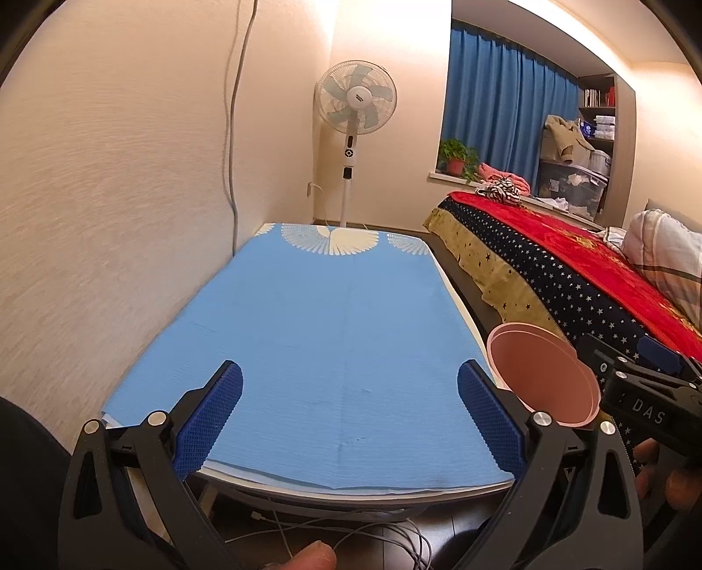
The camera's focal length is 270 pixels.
[INFO] the blue tablecloth located at <316, 342> camera range (centimeters): 36
[INFO] farther of pixel <512, 144> and the pink bin located at <539, 372>: pixel <512, 144>
[INFO] camera-to-pixel <454, 183> distance (centimeters): 171
[INFO] estimated depth of pixel <211, 186> (centimeters): 42
[INFO] depth to pixel <229, 256> (centimeters): 55
[INFO] pixel <575, 349> distance from lens (centimeters): 39
[INFO] depth reading for pixel <337, 233> (centimeters): 75
